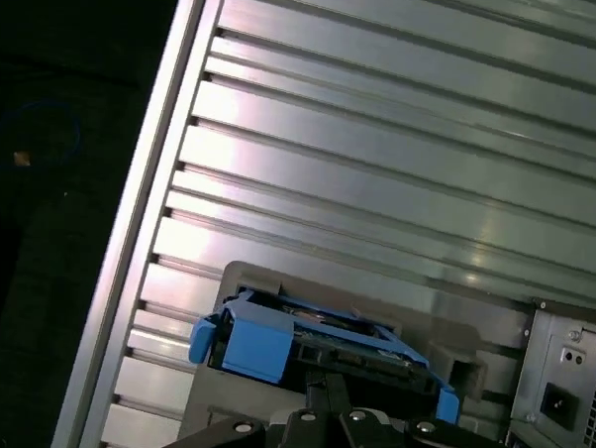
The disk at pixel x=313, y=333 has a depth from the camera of 19.2 centimetres.
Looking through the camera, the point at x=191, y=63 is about 33.4 centimetres away.
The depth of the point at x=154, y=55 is 114.7 centimetres.
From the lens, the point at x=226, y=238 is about 32.7 centimetres away.
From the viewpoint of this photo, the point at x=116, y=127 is 113.6 centimetres away.
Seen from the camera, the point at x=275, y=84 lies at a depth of 33.6 centimetres.
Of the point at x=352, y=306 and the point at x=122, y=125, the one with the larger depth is the point at x=122, y=125.
